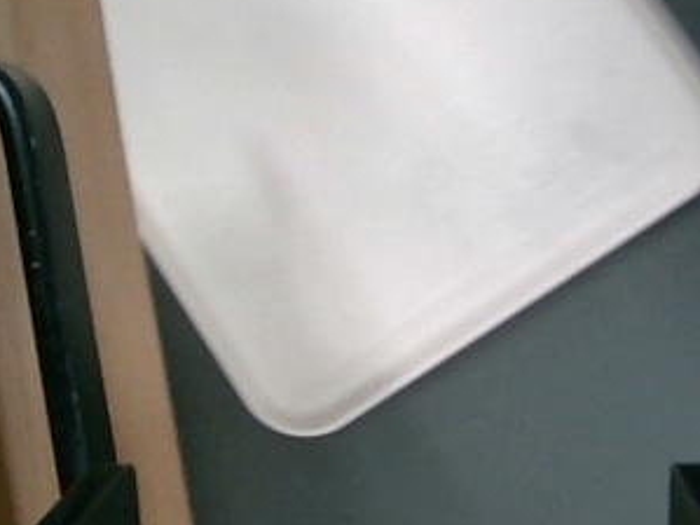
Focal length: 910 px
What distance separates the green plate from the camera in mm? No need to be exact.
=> There isn't a green plate in this view.
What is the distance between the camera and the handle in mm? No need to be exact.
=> The handle sits about 201 mm away.
